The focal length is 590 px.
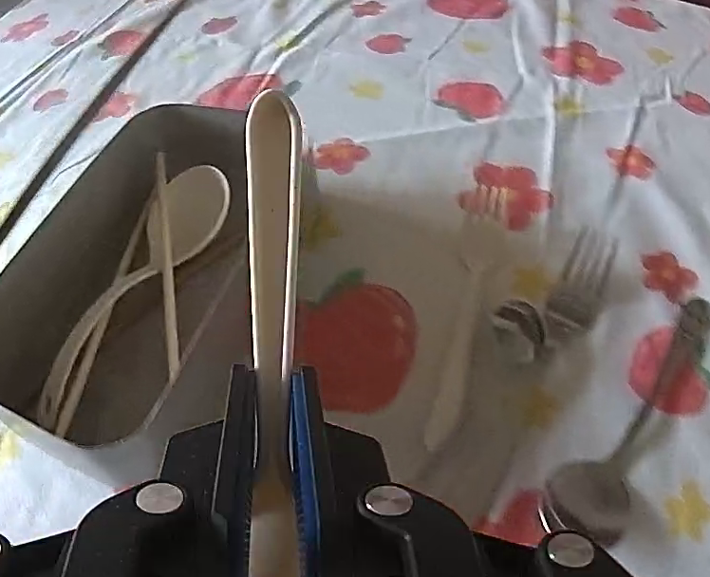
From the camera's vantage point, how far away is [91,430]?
26.2 centimetres

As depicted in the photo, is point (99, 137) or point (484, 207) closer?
point (484, 207)

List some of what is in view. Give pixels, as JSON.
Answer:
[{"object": "white plastic spoon", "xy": [273, 246]}]

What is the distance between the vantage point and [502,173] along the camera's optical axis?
1.162 feet

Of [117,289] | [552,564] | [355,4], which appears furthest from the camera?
[355,4]

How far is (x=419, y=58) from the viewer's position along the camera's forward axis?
0.441 metres

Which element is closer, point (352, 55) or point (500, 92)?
point (500, 92)

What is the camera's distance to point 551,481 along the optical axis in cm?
23.1

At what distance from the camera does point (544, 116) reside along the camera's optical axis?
0.387 m

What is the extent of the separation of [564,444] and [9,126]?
492 mm

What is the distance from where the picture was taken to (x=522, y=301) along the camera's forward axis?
0.295 m

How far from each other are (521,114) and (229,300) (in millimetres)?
258

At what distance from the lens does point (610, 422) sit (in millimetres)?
250

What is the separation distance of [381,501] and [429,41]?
0.449m

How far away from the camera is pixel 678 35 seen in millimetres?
456

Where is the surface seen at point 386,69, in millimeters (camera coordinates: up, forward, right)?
(169, 435, 28)

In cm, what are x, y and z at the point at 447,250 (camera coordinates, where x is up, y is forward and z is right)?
(2.1, 31.9, 5.1)

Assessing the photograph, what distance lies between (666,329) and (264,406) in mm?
243
